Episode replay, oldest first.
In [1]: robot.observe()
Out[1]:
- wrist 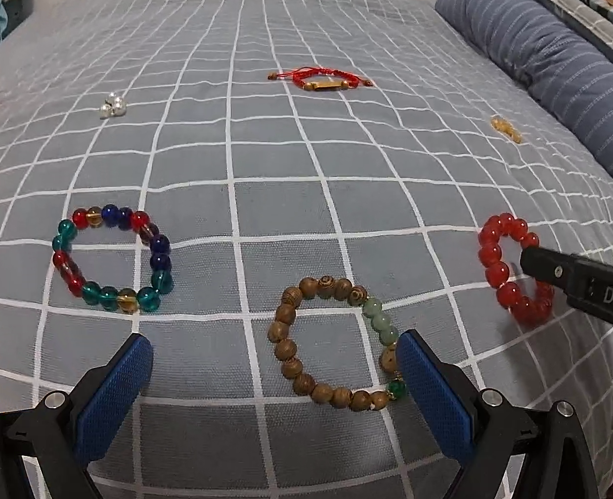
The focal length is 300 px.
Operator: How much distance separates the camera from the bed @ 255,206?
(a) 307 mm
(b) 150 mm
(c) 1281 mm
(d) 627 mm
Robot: (b)
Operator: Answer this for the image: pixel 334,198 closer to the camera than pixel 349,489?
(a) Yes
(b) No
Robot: (b)
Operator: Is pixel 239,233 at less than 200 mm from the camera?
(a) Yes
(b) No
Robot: (a)
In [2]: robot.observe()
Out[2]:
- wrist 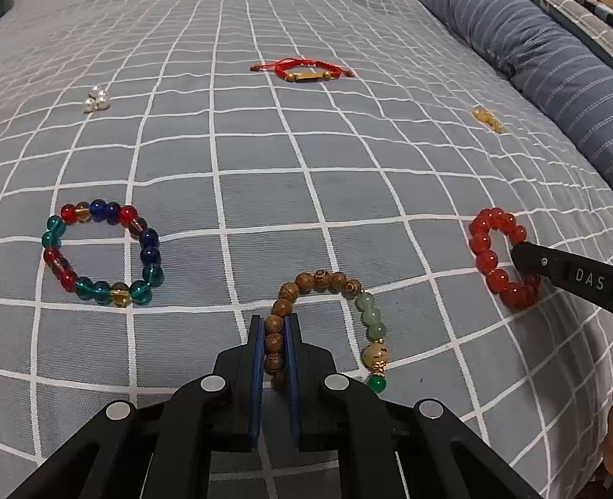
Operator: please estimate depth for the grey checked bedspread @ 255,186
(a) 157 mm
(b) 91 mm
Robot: (a)
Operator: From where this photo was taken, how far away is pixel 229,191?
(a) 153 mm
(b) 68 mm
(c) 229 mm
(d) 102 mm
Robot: (a)
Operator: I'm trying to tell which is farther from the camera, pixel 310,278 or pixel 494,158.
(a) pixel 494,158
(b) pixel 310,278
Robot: (a)
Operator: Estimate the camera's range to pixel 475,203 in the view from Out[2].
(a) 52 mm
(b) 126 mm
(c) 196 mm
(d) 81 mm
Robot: (c)
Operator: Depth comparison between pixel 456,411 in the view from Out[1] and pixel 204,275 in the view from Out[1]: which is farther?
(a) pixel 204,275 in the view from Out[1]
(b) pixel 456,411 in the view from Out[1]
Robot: (a)
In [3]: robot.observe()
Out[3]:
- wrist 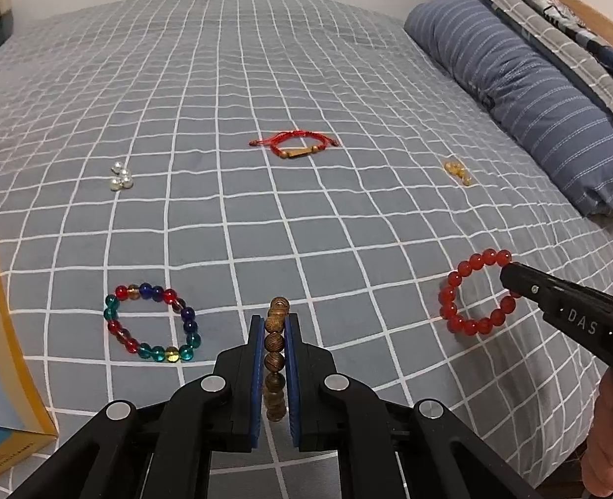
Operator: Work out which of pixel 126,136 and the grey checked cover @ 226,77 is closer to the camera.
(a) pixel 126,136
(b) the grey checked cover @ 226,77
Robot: (a)
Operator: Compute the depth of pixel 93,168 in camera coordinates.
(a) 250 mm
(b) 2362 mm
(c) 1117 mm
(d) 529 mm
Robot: (a)
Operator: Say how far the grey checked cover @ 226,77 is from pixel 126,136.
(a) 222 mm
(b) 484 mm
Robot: (a)
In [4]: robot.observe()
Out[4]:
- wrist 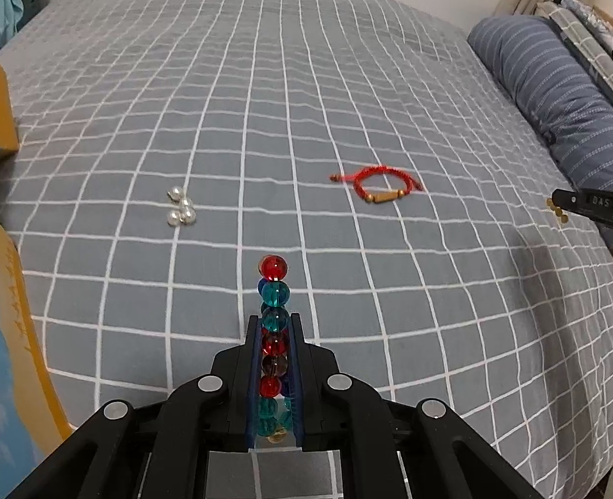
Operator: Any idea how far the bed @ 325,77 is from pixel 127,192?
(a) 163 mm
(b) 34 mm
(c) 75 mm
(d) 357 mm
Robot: (d)
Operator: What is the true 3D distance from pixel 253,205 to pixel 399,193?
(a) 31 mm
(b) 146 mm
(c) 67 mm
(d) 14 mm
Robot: (b)
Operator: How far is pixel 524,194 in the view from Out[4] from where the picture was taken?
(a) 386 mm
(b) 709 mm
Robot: (a)
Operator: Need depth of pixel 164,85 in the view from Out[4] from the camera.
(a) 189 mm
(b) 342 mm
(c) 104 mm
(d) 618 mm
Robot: (b)
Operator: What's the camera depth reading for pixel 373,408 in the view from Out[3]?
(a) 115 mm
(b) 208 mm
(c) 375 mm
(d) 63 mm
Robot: (d)
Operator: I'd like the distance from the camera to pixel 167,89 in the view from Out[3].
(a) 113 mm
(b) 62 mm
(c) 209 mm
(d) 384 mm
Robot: (d)
